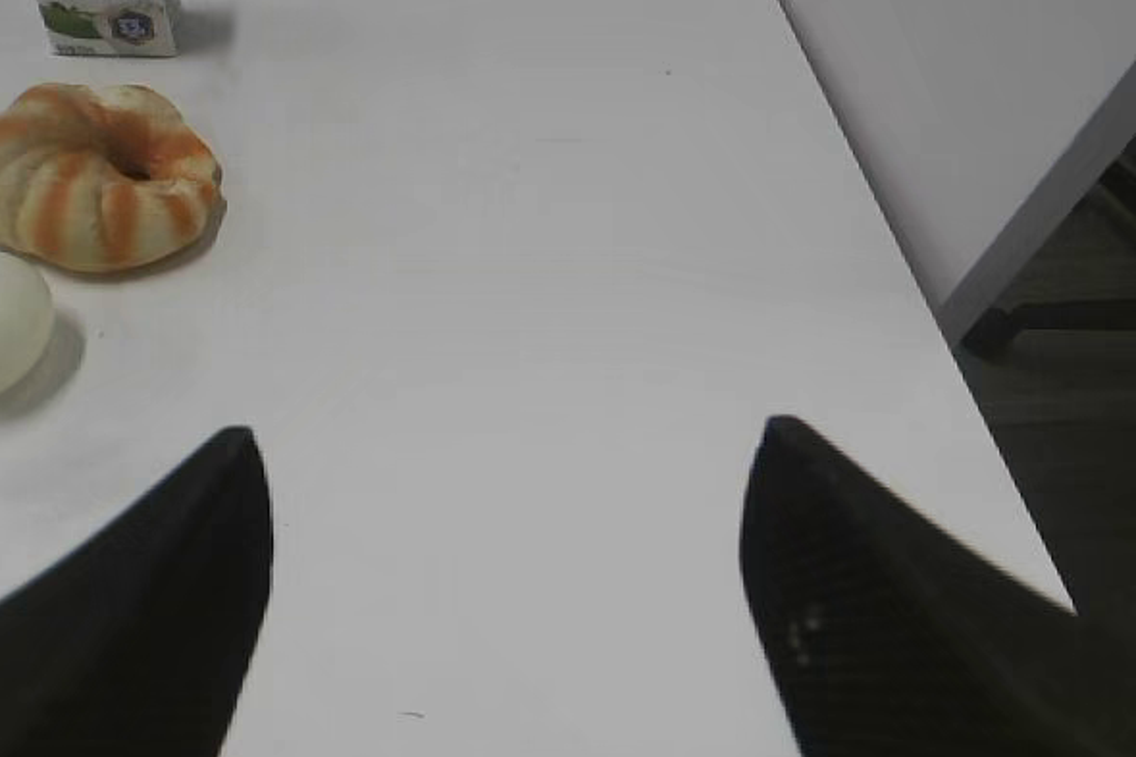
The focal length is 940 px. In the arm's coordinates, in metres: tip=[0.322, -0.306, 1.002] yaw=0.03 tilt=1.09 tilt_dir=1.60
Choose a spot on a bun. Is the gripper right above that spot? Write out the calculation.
Bun: pixel (87, 176)
Going straight down, the gripper lands: below the image
Offset right in the image ≈ -0.179 m
Offset up in the image ≈ 0.244 m
Image right, in the arm's axes = (cos(yaw), sin(yaw)) = (cos(0.03), sin(0.03)) = (1.000, 0.030)
Image up, in the arm's axes = (-sin(yaw), cos(yaw)) = (-0.030, 1.000)
Move = offset right × image right + offset up × image up = -0.179 × (1.000, 0.030) + 0.244 × (-0.030, 1.000) = (-0.186, 0.239) m
Goal = tip + move = (0.322, -0.306) + (-0.186, 0.239) = (0.136, -0.067) m
Distance to move = √((-0.186)² + 0.239²) = 0.303 m
Lined up (within 0.02 m)? 0.303 ≥ 0.02, so no
